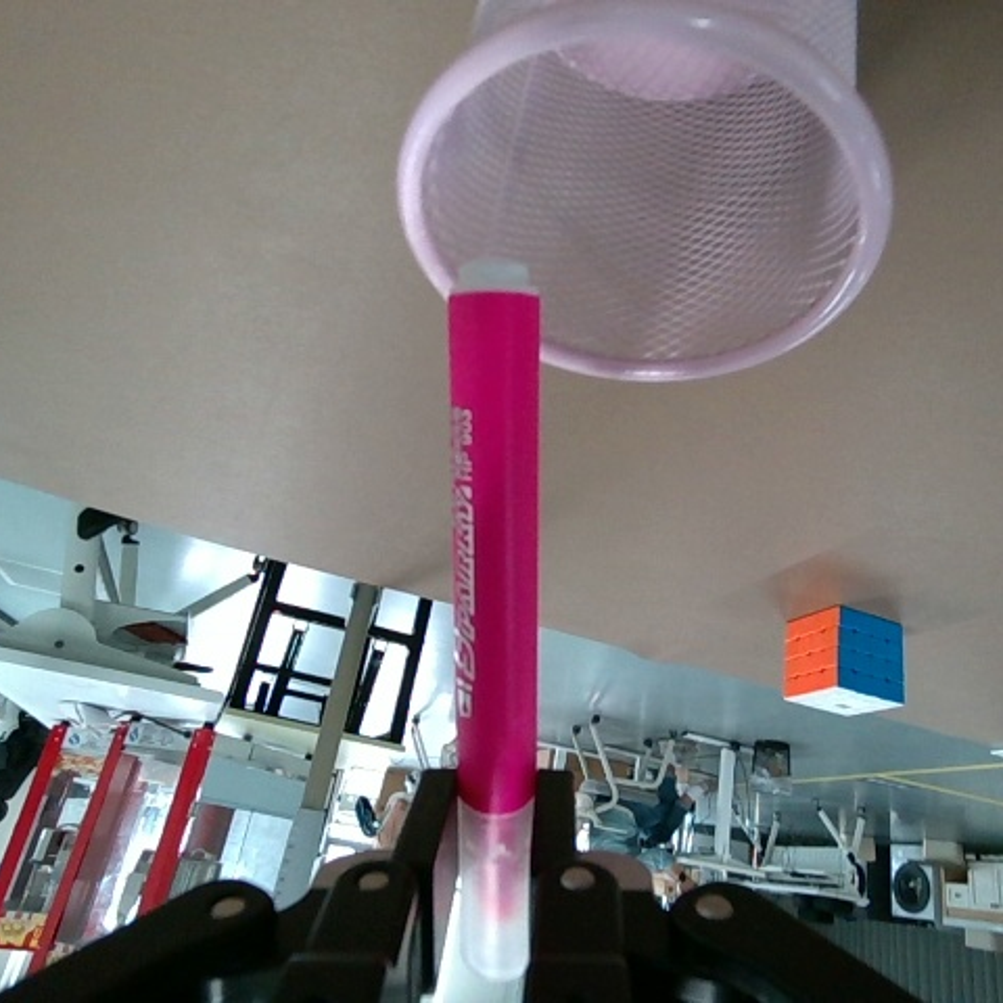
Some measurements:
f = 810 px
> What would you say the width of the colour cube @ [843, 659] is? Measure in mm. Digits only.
82
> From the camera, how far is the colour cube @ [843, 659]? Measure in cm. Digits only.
54.8
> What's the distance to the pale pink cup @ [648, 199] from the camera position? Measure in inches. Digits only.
7.8
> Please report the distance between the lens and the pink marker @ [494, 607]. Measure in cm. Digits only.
13.2
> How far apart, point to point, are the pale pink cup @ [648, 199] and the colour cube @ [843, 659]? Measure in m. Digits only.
0.430
